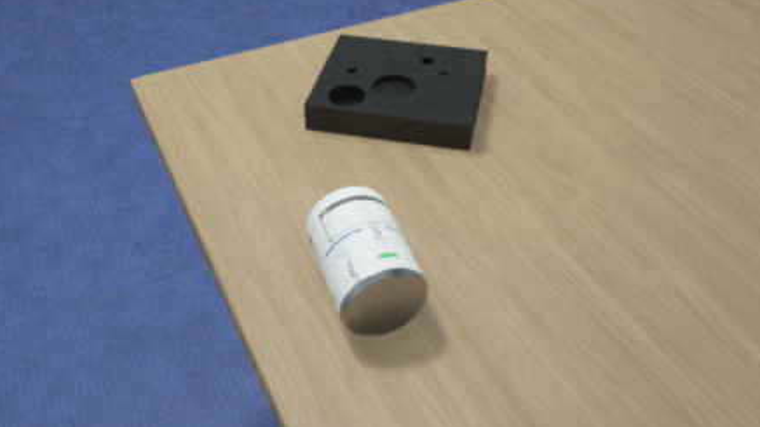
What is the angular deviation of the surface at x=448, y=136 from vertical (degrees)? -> Around 0°
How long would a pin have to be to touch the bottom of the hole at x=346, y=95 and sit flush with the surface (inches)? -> Around 0.8 inches
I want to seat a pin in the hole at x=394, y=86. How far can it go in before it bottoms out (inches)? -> Around 0.3 inches
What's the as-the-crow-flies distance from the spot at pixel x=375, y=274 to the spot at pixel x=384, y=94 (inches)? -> Around 12.4 inches
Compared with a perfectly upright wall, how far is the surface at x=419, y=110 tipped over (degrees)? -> Around 88°
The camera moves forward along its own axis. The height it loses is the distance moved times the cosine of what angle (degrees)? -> Around 47°
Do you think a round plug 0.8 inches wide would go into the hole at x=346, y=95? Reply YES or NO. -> YES
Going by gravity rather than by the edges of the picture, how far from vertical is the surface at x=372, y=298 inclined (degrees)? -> Around 0°
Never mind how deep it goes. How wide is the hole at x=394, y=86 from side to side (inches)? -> Around 1.9 inches
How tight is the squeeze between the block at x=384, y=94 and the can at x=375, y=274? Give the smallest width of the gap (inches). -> Around 5.7 inches
